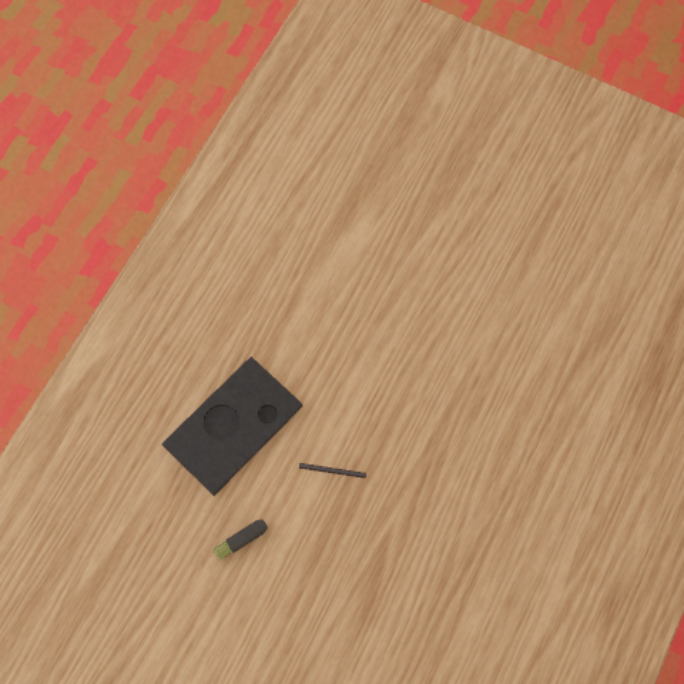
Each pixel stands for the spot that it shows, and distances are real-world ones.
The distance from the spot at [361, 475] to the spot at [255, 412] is 12 cm.
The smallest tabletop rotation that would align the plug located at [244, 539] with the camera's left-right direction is 34°.
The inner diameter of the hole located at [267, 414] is 2 cm.
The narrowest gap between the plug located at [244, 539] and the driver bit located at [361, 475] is 6 cm.
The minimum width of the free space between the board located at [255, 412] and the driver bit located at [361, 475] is 4 cm.
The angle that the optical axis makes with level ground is 71°.
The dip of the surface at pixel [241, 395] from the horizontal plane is 0°.
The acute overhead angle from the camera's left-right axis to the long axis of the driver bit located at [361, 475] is 8°.
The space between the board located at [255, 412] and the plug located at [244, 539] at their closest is 4 cm.
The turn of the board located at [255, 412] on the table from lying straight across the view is 47°.
